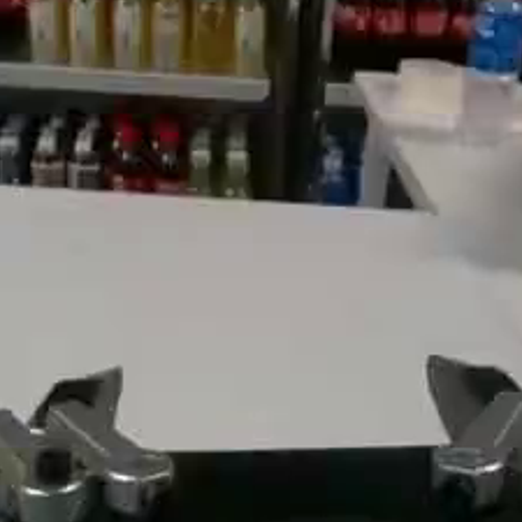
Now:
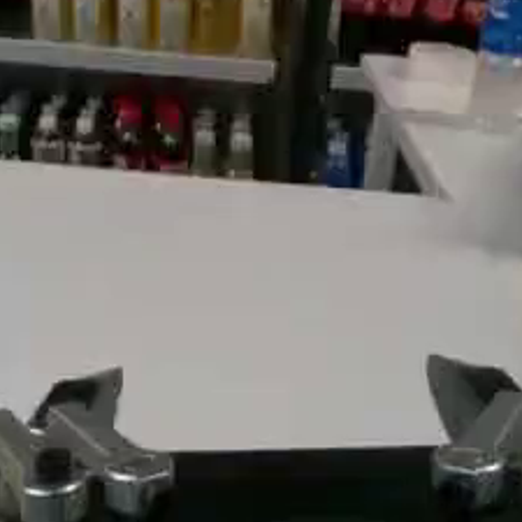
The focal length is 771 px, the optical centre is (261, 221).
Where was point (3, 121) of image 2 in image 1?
[2, 144]
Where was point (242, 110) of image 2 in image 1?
[238, 128]
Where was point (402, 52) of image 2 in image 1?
[393, 69]
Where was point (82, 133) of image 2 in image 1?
[81, 154]
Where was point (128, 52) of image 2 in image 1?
[125, 74]
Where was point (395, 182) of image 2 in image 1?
[389, 196]
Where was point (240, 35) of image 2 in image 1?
[234, 55]
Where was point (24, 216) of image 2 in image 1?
[27, 240]
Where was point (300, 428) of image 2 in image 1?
[296, 438]
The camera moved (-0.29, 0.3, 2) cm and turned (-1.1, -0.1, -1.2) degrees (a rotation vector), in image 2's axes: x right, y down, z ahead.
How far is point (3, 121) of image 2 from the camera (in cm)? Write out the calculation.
Same point in image 1: (2, 144)
Lens distortion: small
Corrected for the turn = (2, 144) rotated by (1.1, 0.1, 1.2) degrees = (5, 124)
Disparity in y = 124 - 121 = 3 px, too small to triangulate
Depth ≈ 140.4 cm
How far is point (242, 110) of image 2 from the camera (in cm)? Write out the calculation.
Same point in image 1: (238, 128)
Lens distortion: small
Corrected for the turn = (238, 128) rotated by (1.1, 0.1, 1.2) degrees = (241, 113)
Disparity in y = 113 - 110 = 3 px, too small to triangulate
Depth ≈ 156.3 cm
